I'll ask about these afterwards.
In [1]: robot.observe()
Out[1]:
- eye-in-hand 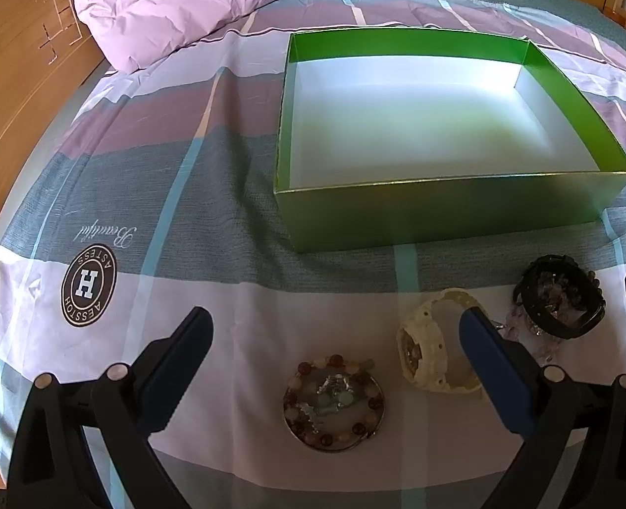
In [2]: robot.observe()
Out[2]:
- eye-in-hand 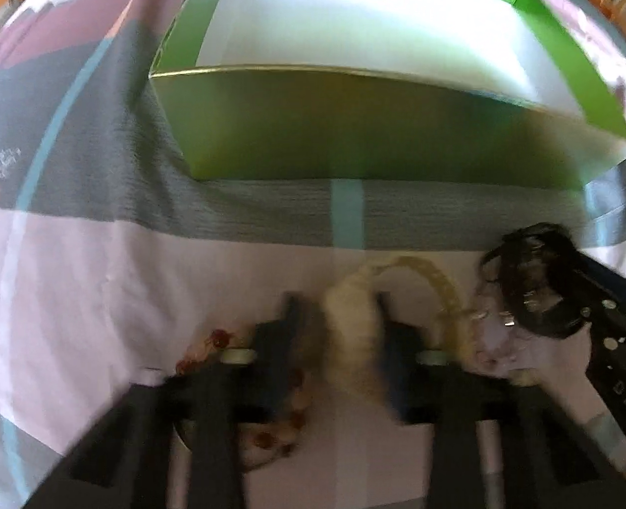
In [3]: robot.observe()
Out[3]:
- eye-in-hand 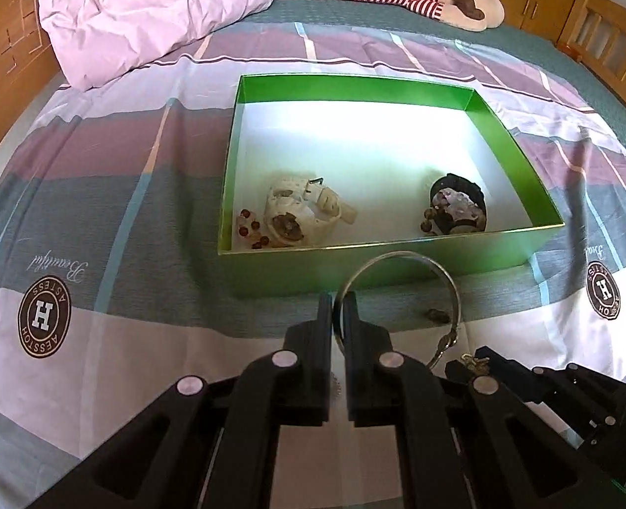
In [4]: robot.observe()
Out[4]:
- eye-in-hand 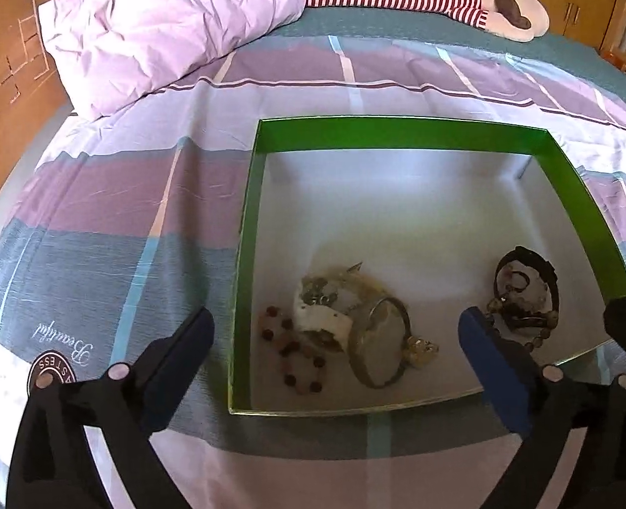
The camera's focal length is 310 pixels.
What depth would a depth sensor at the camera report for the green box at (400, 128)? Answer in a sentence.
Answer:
The camera is 226 mm from the green box at (400, 128).
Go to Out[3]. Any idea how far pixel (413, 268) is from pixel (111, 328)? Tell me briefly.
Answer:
~247 mm
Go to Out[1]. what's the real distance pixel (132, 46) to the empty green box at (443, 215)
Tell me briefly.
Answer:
Estimated: 542 mm.
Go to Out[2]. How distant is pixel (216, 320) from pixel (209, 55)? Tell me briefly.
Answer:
Just about 133 mm.
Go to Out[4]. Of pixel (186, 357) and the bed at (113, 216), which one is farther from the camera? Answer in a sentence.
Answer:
I think the bed at (113, 216).
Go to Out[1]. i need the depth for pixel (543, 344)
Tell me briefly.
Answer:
Looks like 161 mm.
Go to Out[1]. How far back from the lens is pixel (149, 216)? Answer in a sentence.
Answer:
I'd say 250 mm.
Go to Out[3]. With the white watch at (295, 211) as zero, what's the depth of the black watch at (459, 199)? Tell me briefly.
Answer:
Around 41 mm deeper.
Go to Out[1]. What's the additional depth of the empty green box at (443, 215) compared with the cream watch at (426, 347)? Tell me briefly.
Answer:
Around 30 mm, I think.
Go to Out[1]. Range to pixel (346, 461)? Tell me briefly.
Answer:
150 mm, roughly.
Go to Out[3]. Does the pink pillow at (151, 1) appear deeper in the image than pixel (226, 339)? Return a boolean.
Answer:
True
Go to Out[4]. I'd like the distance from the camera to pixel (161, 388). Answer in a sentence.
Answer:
I'd say 68 mm.
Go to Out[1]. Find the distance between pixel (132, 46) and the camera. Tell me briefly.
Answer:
361 mm, roughly.
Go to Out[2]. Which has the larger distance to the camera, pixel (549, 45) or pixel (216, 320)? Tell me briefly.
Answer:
Pixel (549, 45), by depth.
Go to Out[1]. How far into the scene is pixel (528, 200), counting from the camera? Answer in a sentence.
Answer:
That's 161 mm.
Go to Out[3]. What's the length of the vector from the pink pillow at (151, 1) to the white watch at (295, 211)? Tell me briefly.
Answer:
Around 507 mm.
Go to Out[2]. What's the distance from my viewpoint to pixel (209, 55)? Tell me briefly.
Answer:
Maybe 129 mm.
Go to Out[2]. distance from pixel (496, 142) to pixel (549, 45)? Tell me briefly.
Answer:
183 mm
